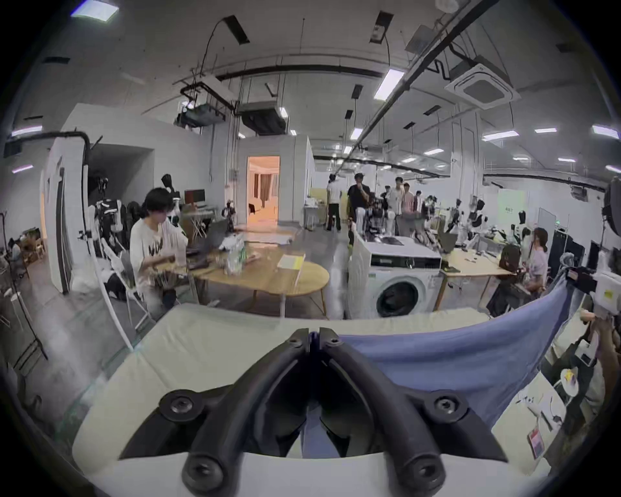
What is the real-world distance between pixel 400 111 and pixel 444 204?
421.1 centimetres

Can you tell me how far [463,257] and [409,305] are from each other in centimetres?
90.6

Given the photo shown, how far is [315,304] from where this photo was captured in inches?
79.05

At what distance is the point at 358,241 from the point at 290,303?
105.5 cm

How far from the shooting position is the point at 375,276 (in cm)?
118.7

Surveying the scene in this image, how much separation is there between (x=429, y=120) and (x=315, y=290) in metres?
8.745

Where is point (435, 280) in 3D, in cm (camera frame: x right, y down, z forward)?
(94.8, 23.4, 117.9)

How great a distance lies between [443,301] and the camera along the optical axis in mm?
2038

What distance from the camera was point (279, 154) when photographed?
540.2 centimetres

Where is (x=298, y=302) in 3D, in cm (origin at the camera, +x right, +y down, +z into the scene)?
(-14.1, 60.1, 203.6)

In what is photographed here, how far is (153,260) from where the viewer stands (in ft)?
3.046

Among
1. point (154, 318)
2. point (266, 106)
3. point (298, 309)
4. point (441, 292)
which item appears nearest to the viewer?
point (154, 318)

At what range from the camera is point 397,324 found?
34.88 inches

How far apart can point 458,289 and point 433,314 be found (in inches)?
84.08

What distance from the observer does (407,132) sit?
21.675ft

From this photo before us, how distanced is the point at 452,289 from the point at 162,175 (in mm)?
6358

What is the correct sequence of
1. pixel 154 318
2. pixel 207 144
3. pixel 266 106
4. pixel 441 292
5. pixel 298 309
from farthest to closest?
pixel 207 144 → pixel 266 106 → pixel 298 309 → pixel 441 292 → pixel 154 318

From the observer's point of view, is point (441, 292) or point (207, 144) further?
point (207, 144)

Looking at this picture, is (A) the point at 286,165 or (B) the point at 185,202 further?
(A) the point at 286,165

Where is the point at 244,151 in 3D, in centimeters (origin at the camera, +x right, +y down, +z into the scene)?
(-221.1, -326.3, 533.3)

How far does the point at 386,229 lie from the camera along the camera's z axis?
2354 millimetres

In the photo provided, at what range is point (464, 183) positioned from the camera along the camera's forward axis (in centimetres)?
444.2
